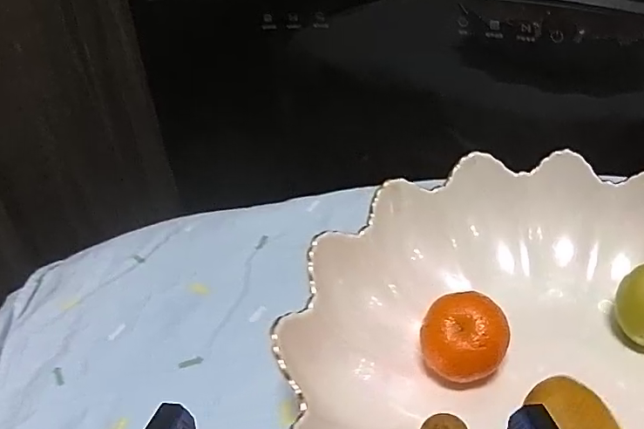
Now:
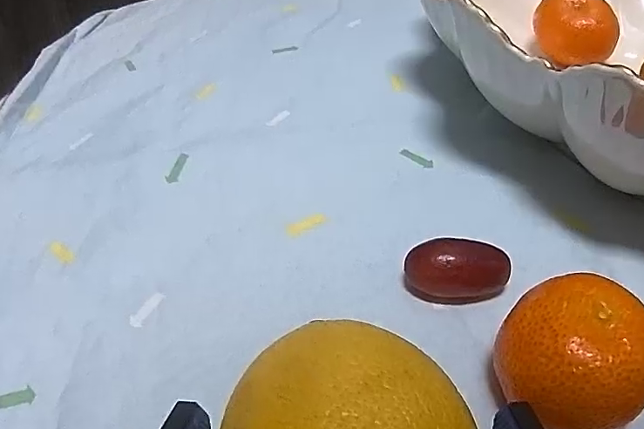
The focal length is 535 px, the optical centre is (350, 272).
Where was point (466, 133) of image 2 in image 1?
out of view
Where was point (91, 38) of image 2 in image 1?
[25, 325]
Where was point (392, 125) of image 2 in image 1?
out of view
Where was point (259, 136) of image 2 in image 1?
out of view
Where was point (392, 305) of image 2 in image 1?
out of view
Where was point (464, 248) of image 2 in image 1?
out of view
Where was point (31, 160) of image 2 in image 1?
out of view
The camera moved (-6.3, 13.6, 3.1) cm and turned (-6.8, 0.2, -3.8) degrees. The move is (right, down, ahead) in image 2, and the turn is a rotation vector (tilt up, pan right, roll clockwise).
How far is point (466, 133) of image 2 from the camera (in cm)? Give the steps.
In image 1: out of view, so can't triangulate
Depth ≈ 22.7 cm
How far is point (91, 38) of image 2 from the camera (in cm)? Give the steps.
In image 1: (25, 325)
Lens distortion: too large to triangulate
Depth ≈ 30.4 cm
